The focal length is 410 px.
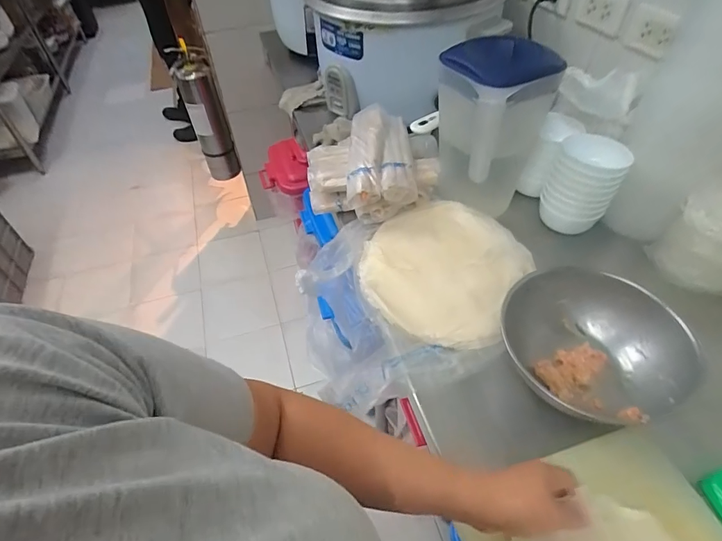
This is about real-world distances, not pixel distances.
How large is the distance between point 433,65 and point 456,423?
2.587 ft

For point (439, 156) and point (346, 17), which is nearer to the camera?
point (439, 156)

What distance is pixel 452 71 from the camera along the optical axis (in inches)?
23.54

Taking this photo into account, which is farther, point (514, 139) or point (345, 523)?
point (514, 139)

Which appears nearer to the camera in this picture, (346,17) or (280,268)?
(346,17)

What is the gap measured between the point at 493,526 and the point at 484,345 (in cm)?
25.1

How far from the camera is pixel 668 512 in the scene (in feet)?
1.454

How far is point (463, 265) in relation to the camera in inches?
25.36

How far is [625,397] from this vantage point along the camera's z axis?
1.758 feet

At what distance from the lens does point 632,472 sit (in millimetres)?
466

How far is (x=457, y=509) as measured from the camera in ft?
1.206

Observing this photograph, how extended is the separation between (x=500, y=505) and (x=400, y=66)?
2.907 ft

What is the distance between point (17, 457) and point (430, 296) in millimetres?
525

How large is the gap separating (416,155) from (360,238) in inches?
9.31

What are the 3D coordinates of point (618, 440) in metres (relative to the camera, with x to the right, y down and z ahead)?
(0.302, 0.200, 0.484)

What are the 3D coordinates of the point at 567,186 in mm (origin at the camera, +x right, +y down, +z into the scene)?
(346, -142, 689)

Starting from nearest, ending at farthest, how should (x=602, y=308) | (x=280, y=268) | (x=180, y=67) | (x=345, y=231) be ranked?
(x=602, y=308), (x=345, y=231), (x=180, y=67), (x=280, y=268)

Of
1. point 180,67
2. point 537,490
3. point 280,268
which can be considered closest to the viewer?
point 537,490

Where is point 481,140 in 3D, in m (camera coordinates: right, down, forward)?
(0.179, -0.193, 0.608)

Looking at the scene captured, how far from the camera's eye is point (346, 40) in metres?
0.869

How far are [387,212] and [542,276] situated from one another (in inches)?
11.72

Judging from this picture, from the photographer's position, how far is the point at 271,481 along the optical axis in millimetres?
212

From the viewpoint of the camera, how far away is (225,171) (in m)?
1.998
